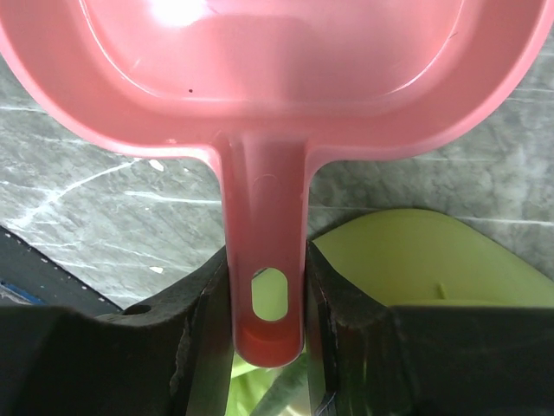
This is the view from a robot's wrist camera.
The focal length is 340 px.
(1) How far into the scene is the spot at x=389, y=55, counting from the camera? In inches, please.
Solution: Roughly 4.3 inches.
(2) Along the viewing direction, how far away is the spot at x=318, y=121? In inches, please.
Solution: It's roughly 4.4 inches from the lens.
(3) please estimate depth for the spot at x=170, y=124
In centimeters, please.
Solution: 11.2 centimeters from the camera.
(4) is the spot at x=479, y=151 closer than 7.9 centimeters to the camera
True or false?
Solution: False.
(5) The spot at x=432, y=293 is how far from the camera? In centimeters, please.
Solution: Somewhere near 12.8 centimeters.
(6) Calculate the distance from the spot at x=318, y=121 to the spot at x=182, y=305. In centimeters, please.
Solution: Roughly 6.9 centimeters.
